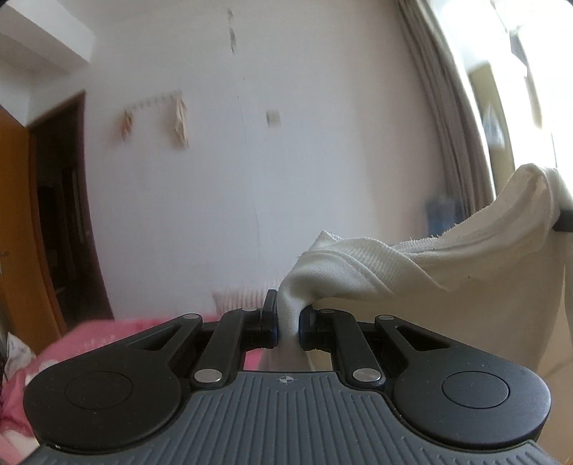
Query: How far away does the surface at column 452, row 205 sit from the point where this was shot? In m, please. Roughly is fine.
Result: 1.4 meters.
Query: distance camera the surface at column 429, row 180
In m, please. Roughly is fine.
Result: 1.6 meters.
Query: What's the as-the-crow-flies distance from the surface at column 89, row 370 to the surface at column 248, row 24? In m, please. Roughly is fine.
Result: 2.0 meters.
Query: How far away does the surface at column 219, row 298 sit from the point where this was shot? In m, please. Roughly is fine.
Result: 0.7 meters.
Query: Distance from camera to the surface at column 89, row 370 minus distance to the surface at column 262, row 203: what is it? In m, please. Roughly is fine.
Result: -1.5 meters.
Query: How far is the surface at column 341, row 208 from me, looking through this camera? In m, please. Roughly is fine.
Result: 1.6 meters.
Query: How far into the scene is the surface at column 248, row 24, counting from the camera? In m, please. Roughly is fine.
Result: 1.4 meters.
